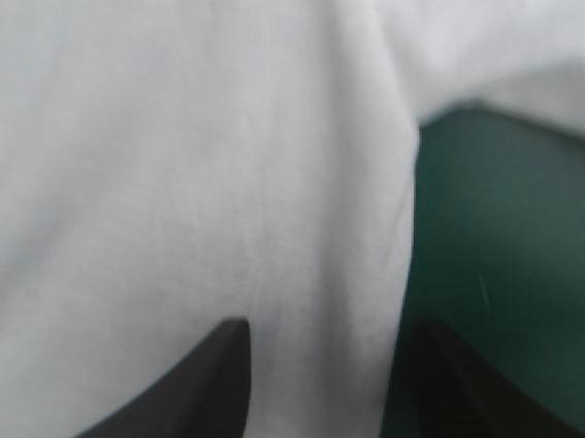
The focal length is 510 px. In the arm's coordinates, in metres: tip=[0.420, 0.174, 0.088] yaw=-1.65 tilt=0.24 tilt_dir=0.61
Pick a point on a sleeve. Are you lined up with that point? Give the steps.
Sleeve: pixel (570, 64)
Going straight down, the gripper lands at: (337, 348)
Offset right in the picture ≈ 0.049 m
Offset up in the picture ≈ 0.068 m
Picture right, in the arm's axes = (cos(yaw), sin(yaw)) = (cos(-1.65), sin(-1.65)) = (-0.079, -0.997)
Picture up, in the arm's axes = (-sin(yaw), cos(yaw)) = (0.997, -0.079)
Move = offset right × picture right + offset up × picture up = 0.049 × (-0.079, -0.997) + 0.068 × (0.997, -0.079) = (0.064, -0.054) m
Goal = tip + move = (0.420, 0.174) + (0.064, -0.054) = (0.484, 0.120) m
Distance to move = √(0.064² + (-0.054)²) = 0.084 m
Lined up (within 0.02 m)? 0.084 ≥ 0.02, so no
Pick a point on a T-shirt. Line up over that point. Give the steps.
T-shirt: pixel (207, 155)
Going straight down, the gripper lands at: (337, 348)
Offset right in the picture ≈ -0.032 m
Offset up in the picture ≈ 0.048 m
Picture right, in the arm's axes = (cos(yaw), sin(yaw)) = (cos(-1.65), sin(-1.65)) = (-0.079, -0.997)
Picture up, in the arm's axes = (-sin(yaw), cos(yaw)) = (0.997, -0.079)
Move = offset right × picture right + offset up × picture up = -0.032 × (-0.079, -0.997) + 0.048 × (0.997, -0.079) = (0.050, 0.028) m
Goal = tip + move = (0.420, 0.174) + (0.050, 0.028) = (0.470, 0.202) m
Distance to move = √(0.050² + 0.028²) = 0.057 m
Lined up before moving (within 0.02 m)? 0.057 ≥ 0.02, so no
